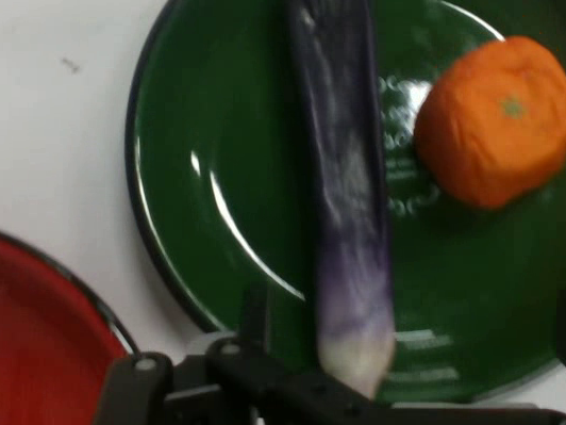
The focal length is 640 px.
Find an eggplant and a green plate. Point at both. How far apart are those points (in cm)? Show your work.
Eggplant: pixel (330, 25), depth ≈ 27.4 cm
Green plate: pixel (219, 168), depth ≈ 29.7 cm
Offset across the image ≈ 7.9 cm
Depth offset = 29.7 - 27.4 = 2.3 cm
Total distance = sqrt(offset across the image^2 + depth offset^2) = sqrt(7.9^2 + 2.3^2) = 8.2 cm
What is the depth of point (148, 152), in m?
0.283
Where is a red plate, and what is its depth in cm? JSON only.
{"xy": [42, 341], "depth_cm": 28.2}
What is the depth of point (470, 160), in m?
0.252
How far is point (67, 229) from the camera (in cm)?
29.9
